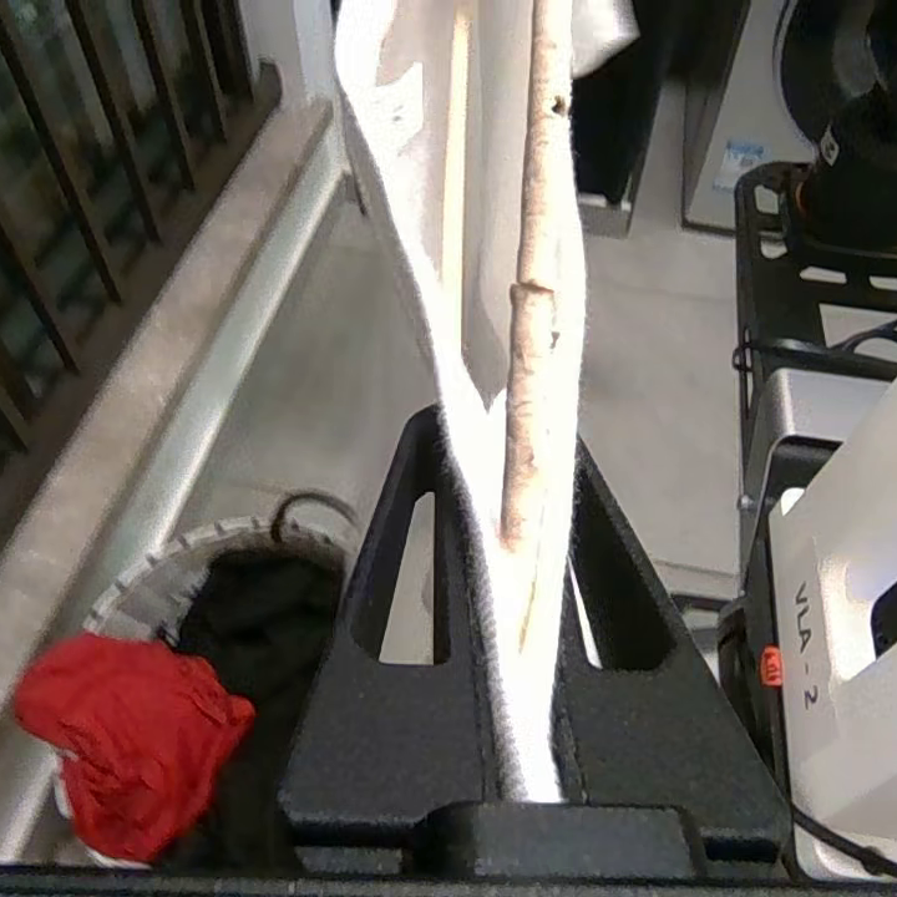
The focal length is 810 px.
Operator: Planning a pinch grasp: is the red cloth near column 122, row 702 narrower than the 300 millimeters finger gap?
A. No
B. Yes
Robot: B. Yes
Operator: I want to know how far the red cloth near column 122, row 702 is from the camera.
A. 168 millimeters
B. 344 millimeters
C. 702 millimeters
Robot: C. 702 millimeters
